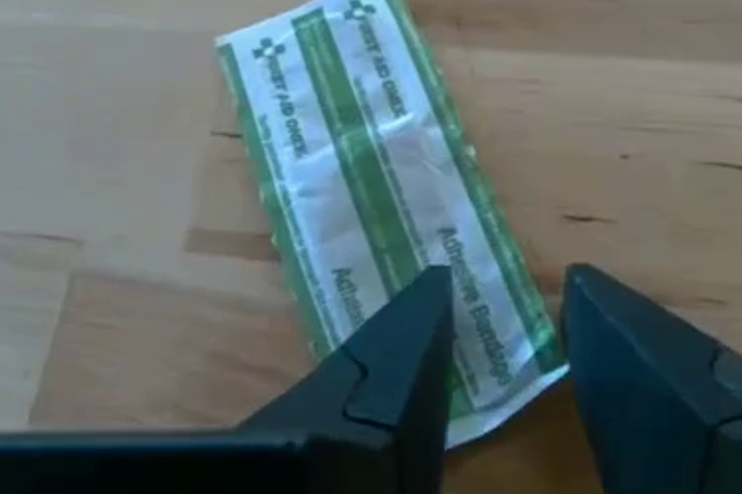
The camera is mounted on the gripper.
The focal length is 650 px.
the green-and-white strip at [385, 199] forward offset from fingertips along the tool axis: 1.2 centimetres
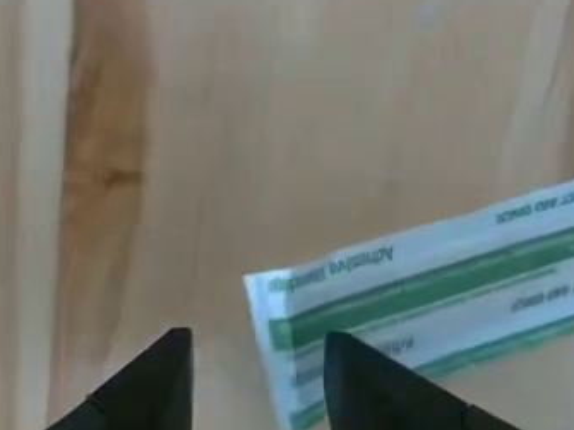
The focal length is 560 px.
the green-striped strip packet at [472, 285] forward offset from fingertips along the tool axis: 1.2 centimetres
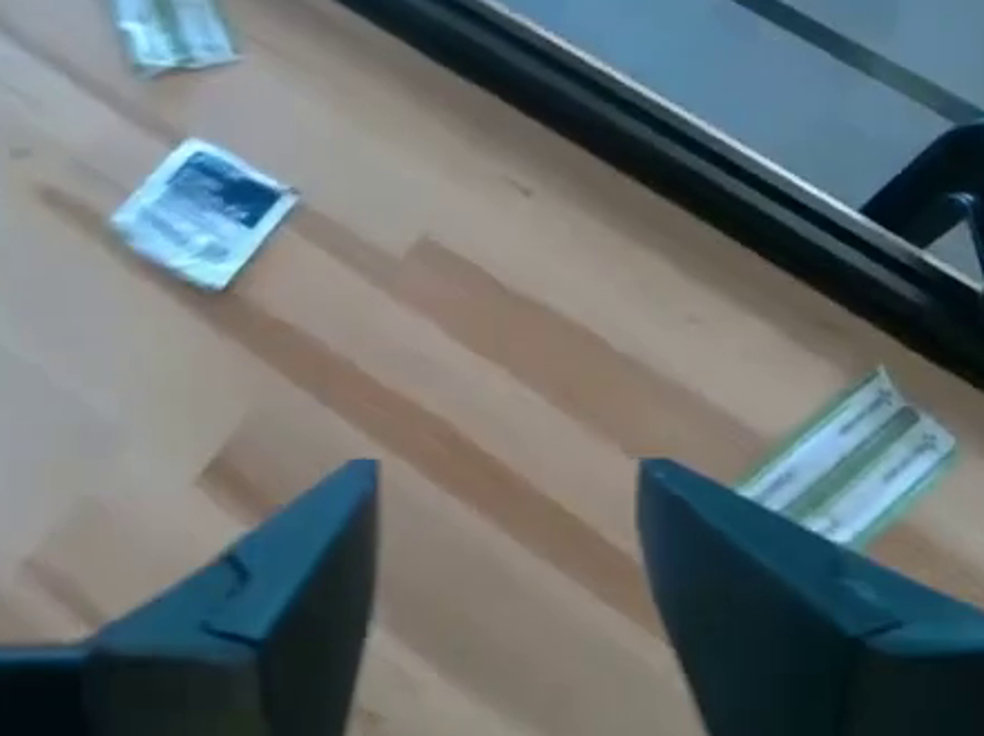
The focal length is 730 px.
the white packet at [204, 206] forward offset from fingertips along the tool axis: 16.3 centimetres
